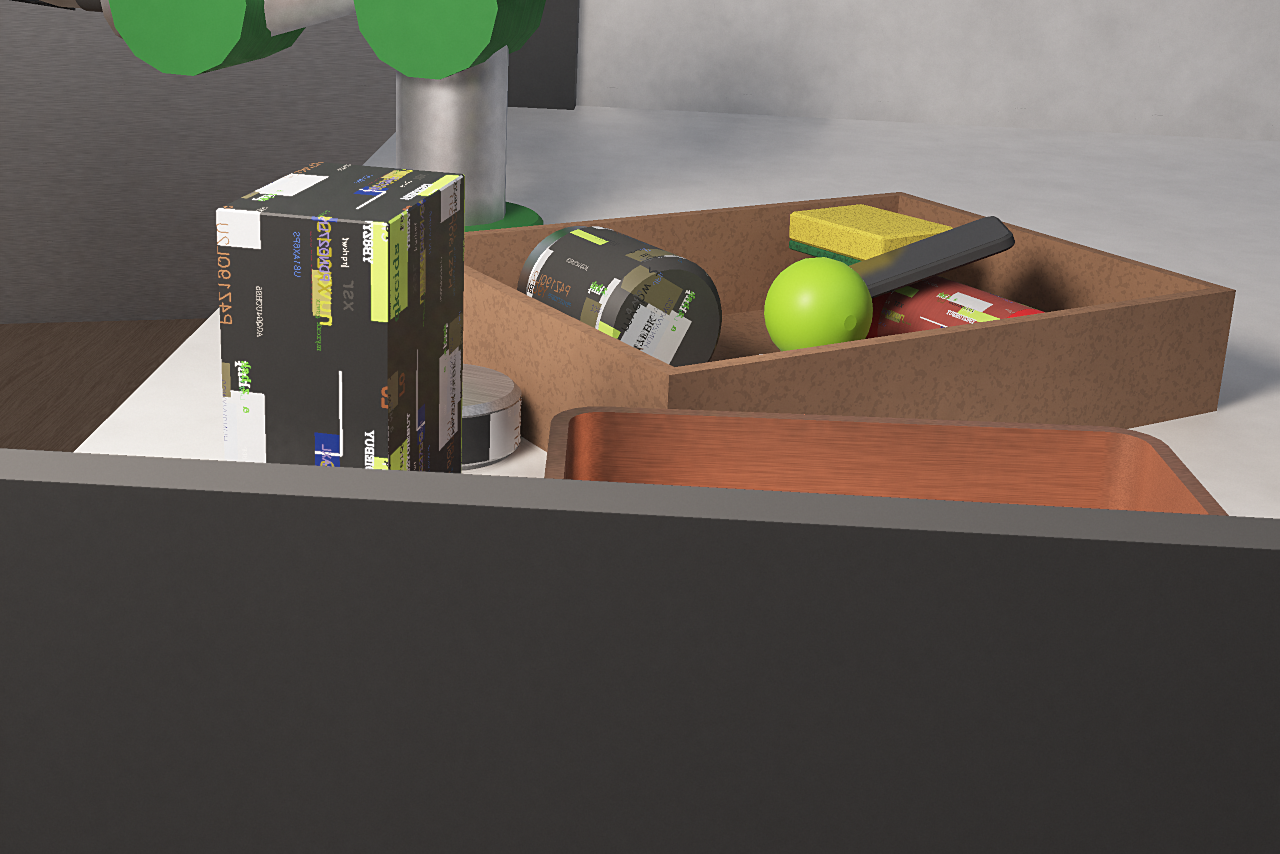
> What distance separates the sponge seen at 855,232 from the camera? (Unit: metres) Just the number.
1.124
> Please compute the straight-line distance between point 440,369 and the sponge seen at 855,232. (Unit: metres) Just the number.
0.480
> Tell me how far into the scene point 801,543 sits, measured from the camera. (Unit: metres) Just the number.
0.408
